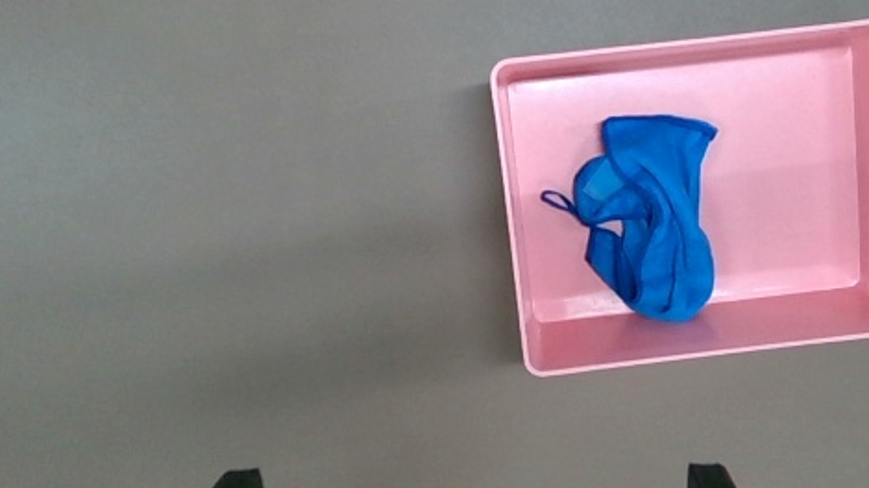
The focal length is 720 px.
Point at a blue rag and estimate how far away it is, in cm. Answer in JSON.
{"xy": [640, 187], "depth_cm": 59.9}
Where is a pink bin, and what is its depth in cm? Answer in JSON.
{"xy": [818, 220], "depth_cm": 63.7}
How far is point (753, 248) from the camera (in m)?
0.640
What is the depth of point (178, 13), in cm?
59.9
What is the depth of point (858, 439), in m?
0.674
